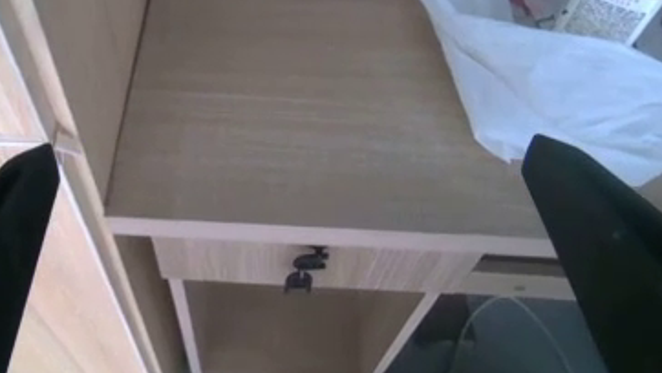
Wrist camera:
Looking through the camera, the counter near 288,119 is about 52.0 centimeters away.
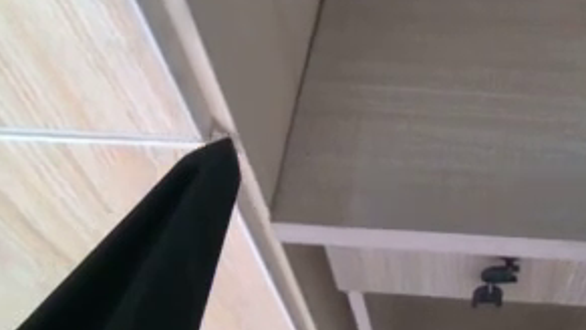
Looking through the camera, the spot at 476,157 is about 47.7 centimeters away.
